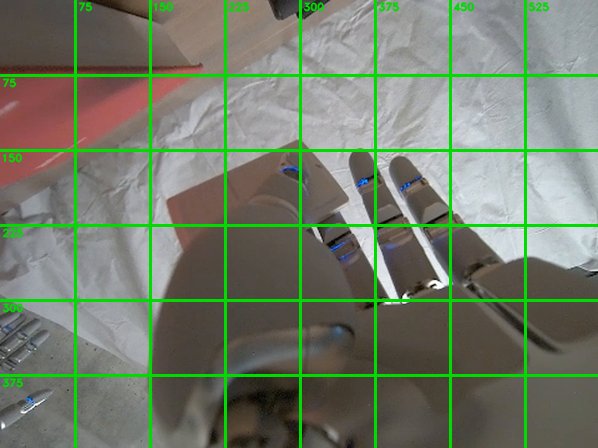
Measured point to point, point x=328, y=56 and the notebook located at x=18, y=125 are 61.7 cm apart.
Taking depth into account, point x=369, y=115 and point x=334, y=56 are 14.0 cm apart.
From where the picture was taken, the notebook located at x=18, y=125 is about 12.0 cm away.
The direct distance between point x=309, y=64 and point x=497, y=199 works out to 58.1 cm.
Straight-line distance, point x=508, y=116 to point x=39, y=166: 82.5 cm.
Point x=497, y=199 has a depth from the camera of 71.3 cm.
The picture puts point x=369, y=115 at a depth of 66.2 cm.
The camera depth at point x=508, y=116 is 63.3 cm.
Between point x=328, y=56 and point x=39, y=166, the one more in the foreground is point x=39, y=166.
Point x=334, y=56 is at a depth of 62.5 cm.
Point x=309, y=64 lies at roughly 63.3 cm from the camera.
